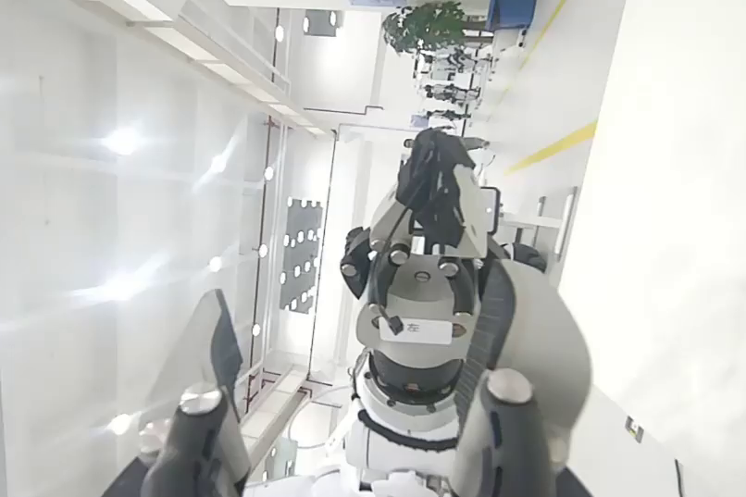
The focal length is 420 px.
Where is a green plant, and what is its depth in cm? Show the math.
Position in the image: (432, 24)
Edges: (383, 34), (465, 20)
Apparent span = √((465 − 383)² + (34 − 20)²) = 83 px
True span ≈ 100.3 cm
Depth = focal length × true span / apparent span = 420 × 100.3 / 83 = 507.5 cm
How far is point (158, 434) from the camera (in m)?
0.086
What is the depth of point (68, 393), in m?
4.489
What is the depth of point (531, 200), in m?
3.518
